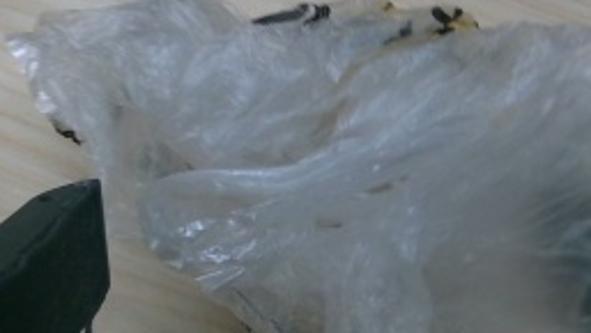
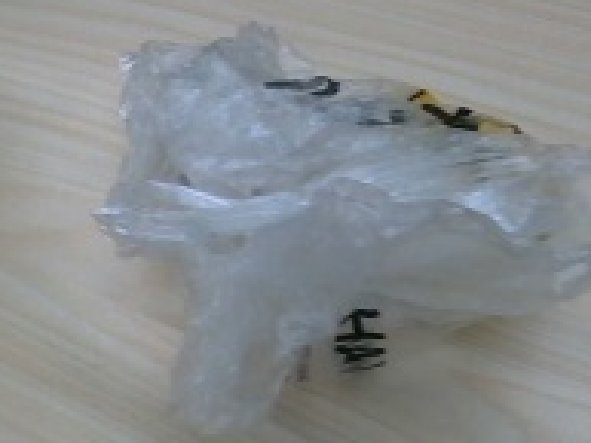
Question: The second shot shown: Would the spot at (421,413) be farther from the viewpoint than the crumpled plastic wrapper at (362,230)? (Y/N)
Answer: Y.

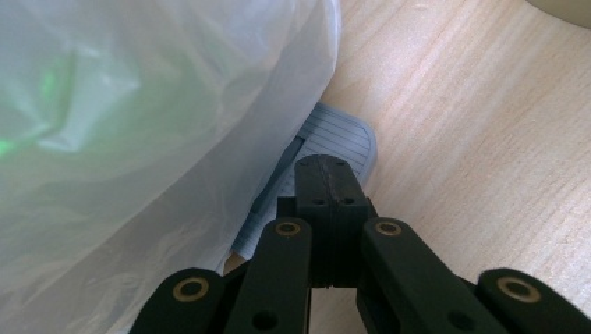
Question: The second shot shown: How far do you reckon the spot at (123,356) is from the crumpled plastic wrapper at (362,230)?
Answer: Estimated: 3.4 inches.

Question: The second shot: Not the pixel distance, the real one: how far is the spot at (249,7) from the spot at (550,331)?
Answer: Estimated: 6.7 inches.

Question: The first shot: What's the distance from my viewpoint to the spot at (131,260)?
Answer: Close to 5.1 inches.

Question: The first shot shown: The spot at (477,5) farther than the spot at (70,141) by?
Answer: 1.2 inches more distance.

